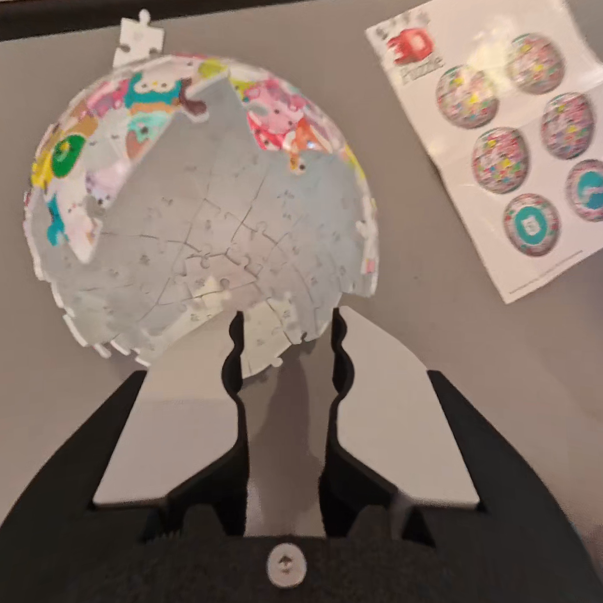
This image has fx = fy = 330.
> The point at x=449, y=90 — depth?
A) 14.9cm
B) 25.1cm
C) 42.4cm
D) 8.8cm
B
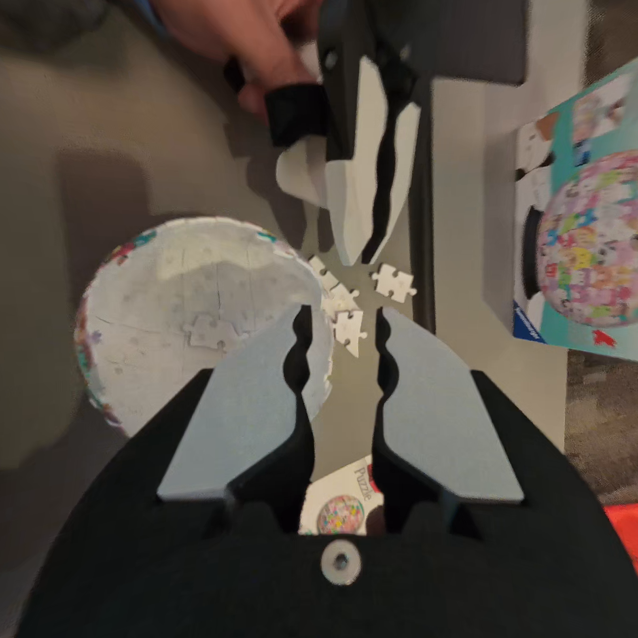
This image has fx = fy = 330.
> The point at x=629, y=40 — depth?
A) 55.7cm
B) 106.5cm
B
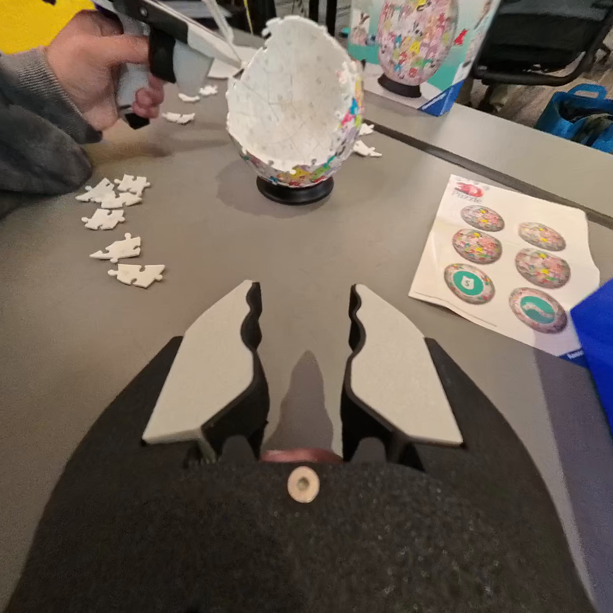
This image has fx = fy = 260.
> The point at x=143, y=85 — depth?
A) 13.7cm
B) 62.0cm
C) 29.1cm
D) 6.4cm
C
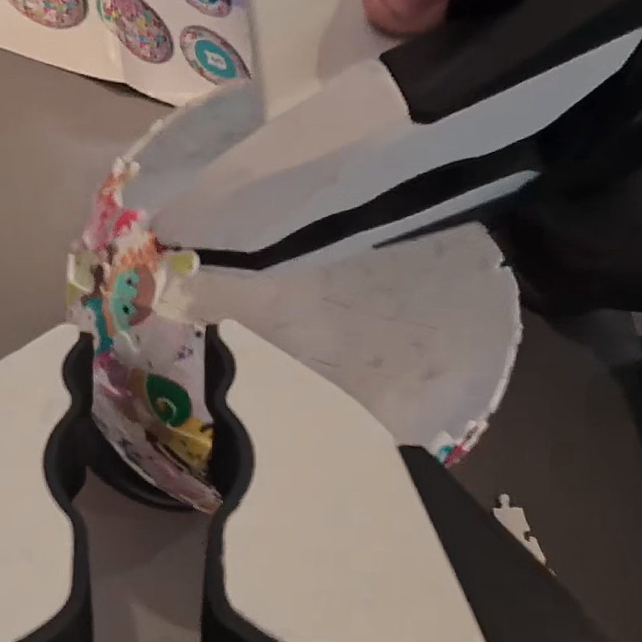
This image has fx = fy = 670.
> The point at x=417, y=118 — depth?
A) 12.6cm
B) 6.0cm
A
